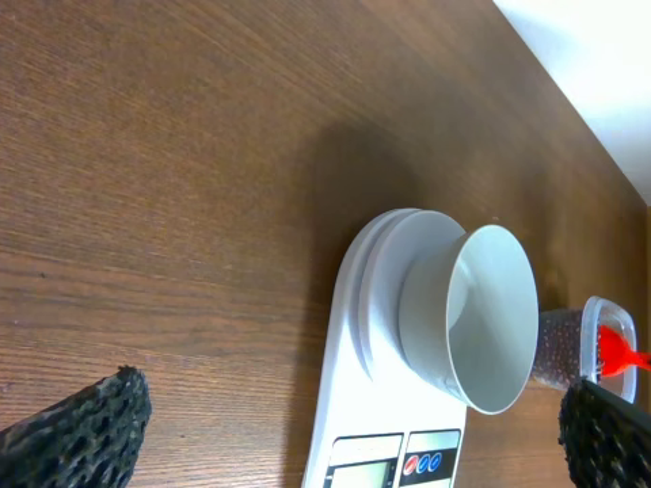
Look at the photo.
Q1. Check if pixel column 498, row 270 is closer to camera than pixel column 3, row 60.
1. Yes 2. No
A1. 2

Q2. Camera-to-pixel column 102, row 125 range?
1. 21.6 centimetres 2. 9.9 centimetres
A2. 1

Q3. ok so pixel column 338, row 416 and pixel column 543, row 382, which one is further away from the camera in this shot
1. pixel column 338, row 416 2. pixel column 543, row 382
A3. 2

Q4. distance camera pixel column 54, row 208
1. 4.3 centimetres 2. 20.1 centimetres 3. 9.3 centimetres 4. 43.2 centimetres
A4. 2

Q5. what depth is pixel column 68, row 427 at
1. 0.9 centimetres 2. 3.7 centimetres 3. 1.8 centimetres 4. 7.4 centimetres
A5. 4

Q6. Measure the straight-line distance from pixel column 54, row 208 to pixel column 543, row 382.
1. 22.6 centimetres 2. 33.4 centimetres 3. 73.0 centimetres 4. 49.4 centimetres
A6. 4

